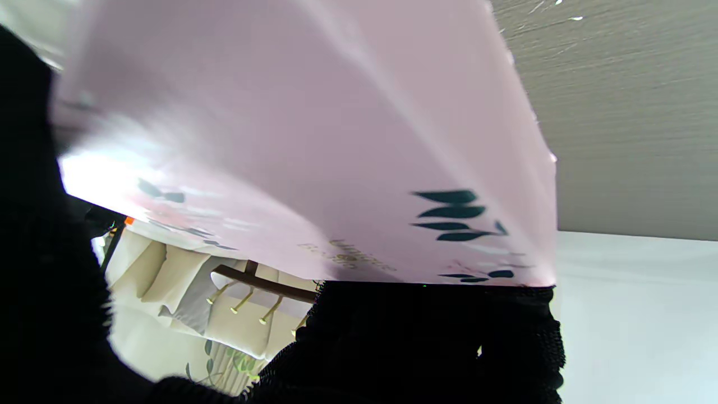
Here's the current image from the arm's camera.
Quick one: point (x=628, y=104) nearer the lens than point (x=570, y=133)? (Y/N)
Y.
distance camera point (x=252, y=275)
Say it as you would aloud.
Thirty-seven centimetres.
How far off is point (x=252, y=275) from point (x=570, y=133)? Say it as you would aloud.
Thirty-four centimetres.
What distance separates point (x=607, y=113) from the camera? Say it as you would aloud.
Eighteen centimetres.
Of point (x=653, y=217) and point (x=635, y=143), which one is farther from the camera?
Point (x=653, y=217).
Depth to point (x=197, y=311), please. Say it as you would aloud.
Sixty-five centimetres.
What's the 3D distance point (x=653, y=217) to point (x=628, y=104)? Say it as you would aloud.
Twenty-one centimetres.
